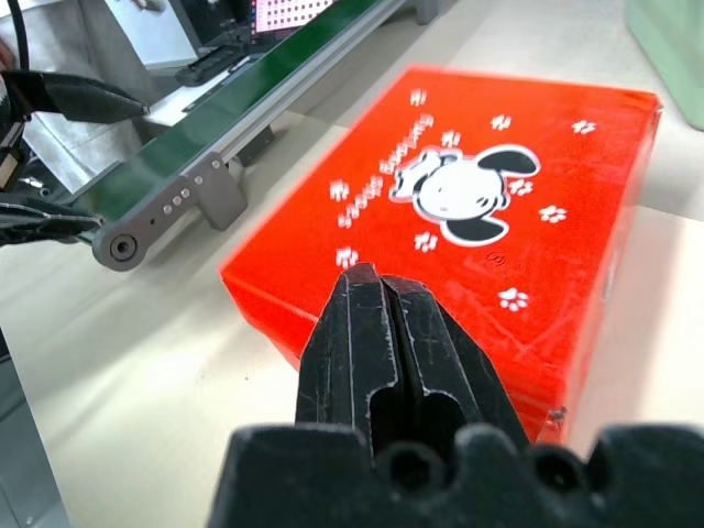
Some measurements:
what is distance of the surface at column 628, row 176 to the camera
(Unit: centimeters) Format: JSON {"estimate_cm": 17.2}
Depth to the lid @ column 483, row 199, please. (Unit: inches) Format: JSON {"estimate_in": 7.1}
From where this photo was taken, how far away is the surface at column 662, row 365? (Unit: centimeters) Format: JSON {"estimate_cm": 20.2}
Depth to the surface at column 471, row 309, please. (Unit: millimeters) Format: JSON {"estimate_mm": 144}
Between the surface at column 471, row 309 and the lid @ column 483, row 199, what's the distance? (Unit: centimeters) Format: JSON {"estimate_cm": 5.7}
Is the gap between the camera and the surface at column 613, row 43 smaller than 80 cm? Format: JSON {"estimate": true}
